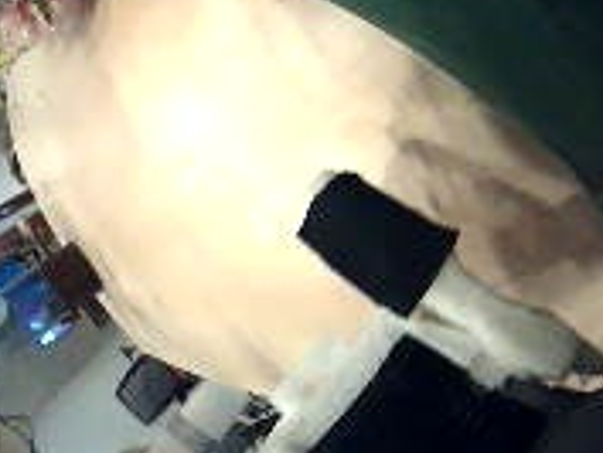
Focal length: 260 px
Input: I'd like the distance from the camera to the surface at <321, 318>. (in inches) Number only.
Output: 5.4
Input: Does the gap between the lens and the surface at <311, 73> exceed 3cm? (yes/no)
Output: Yes.
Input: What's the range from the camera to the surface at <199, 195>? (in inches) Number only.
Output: 5.0
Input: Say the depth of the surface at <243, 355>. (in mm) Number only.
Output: 228
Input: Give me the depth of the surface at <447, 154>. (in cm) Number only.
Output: 6.7
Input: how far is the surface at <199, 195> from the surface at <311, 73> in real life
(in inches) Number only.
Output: 3.4
